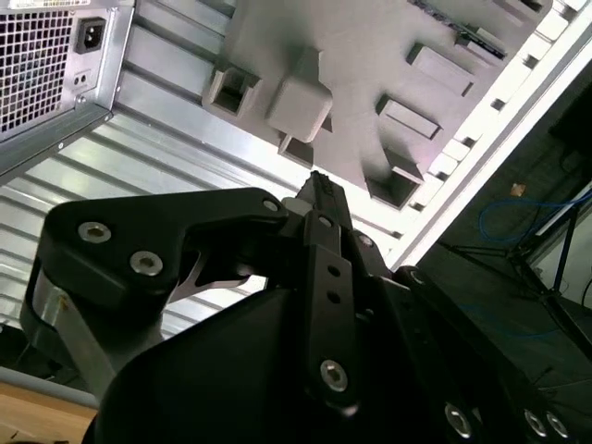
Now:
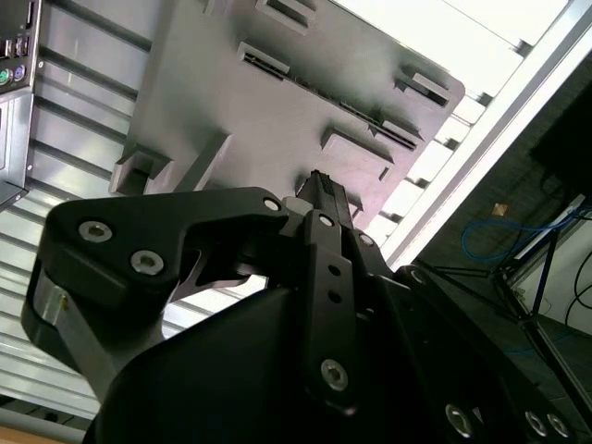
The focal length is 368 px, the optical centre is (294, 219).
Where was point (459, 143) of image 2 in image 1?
[537, 62]
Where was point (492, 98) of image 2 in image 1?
[576, 12]
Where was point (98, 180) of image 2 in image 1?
[184, 103]
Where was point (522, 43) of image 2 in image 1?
out of view
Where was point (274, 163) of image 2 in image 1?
[360, 81]
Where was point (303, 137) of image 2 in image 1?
[391, 54]
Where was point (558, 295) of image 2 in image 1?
[575, 274]
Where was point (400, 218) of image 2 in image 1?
[473, 143]
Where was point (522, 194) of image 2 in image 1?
[540, 174]
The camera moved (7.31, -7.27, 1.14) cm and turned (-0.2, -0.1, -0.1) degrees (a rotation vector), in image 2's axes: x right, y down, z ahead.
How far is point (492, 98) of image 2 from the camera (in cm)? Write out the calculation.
In image 1: (576, 12)
Lens distortion: small
Without the rotation = (576, 12) rotated by (0.2, 0.1, 0.1) degrees = (578, 11)
Disparity in y = 11 - 98 = -87 px
Pixels from centre = 11 - 219 = -208 px
Depth = (focal length * move down - pixels from centre * move ahead) / disparity = (368 * (-7.27) - (-208) * 1.14) / (-87) = (-2675.36 - (-237.12)) / (-87) = -2438.24 / (-87) = 28.0 cm
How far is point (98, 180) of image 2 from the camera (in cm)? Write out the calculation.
In image 1: (184, 103)
Lens distortion: small
Without the rotation = (184, 103) rotated by (0.2, 0.1, 0.1) degrees = (185, 101)
Disparity in x = 185 - 98 = 87 px
Pixels from centre = 185 - 294 = -109 px
Depth = (focal length * move right - pixels from centre * move ahead) / disparity = (368 * 7.31 - (-109) * 1.14) / 87 = (2690.08 - (-124.26)) / 87 = 2814.34 / 87 = 32.3 cm
